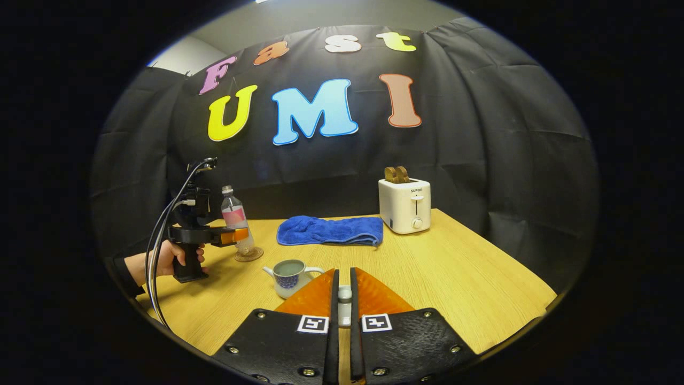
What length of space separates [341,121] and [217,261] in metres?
0.696

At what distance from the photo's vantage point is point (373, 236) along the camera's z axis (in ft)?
1.393

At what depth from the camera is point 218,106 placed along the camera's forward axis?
595mm

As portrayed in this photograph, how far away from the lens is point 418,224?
438mm

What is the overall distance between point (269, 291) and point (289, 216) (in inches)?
18.82

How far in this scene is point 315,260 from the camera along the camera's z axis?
383 millimetres

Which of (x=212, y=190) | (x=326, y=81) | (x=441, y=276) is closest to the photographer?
(x=441, y=276)

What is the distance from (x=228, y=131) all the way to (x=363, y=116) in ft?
2.038

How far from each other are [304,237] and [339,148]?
1.283ft

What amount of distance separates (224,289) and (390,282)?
344 mm

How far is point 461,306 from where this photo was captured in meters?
0.156

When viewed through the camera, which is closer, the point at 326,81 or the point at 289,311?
the point at 289,311

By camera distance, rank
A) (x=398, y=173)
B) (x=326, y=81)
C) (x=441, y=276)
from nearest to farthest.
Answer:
(x=441, y=276), (x=398, y=173), (x=326, y=81)

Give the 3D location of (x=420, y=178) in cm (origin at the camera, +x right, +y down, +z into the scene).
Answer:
(31.4, -8.7, 64.1)

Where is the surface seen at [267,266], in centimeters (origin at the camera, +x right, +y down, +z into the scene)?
(-18.5, 18.9, 35.6)

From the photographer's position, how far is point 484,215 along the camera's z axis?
59.4 cm

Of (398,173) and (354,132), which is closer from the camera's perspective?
(398,173)

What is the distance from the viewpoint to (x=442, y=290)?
8.27 inches

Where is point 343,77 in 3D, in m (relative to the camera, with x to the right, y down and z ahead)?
(0.000, -0.588, 0.563)

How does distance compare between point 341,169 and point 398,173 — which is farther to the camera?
point 341,169

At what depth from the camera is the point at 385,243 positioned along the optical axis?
433 millimetres

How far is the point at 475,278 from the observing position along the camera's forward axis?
0.205m

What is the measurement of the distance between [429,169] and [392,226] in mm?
344
